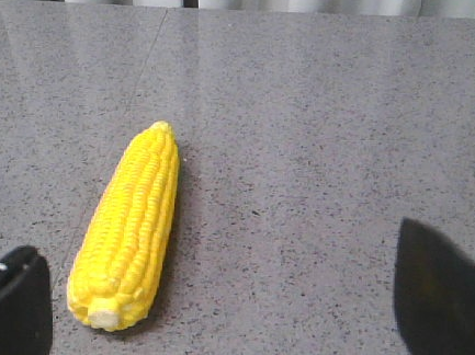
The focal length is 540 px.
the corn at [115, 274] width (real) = 48 mm
